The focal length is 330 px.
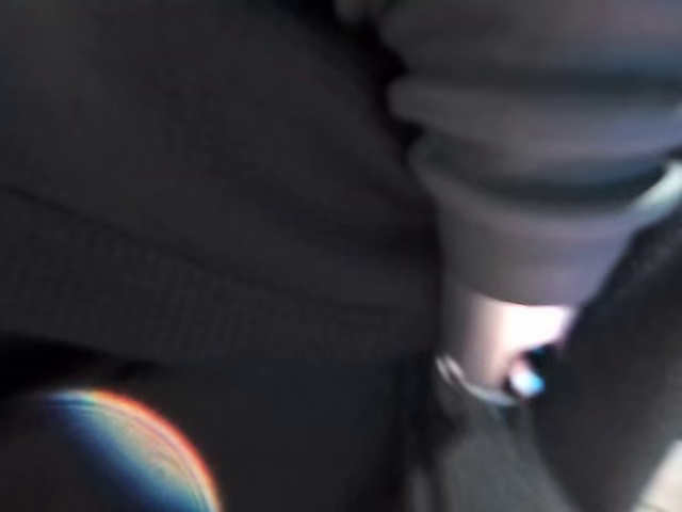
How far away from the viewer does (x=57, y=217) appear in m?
0.08

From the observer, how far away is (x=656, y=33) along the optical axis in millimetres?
70

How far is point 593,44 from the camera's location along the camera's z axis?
2.96 inches

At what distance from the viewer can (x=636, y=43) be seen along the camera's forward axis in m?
0.07

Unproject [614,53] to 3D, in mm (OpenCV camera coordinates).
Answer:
(62, -51, 75)

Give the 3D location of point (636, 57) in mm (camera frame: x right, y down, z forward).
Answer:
(67, -51, 75)

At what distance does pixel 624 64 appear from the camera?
0.249 feet

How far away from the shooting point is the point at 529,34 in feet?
0.23

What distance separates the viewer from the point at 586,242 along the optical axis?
2.83 inches

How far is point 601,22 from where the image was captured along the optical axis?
71mm

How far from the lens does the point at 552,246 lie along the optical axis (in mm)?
76

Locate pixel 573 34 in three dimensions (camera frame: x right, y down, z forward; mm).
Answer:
(52, -55, 74)
